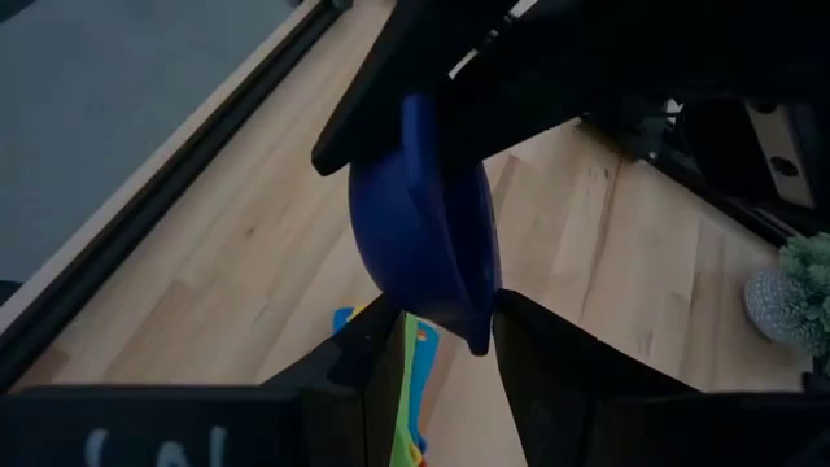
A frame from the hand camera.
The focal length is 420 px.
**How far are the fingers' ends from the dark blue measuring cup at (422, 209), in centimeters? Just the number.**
4.7

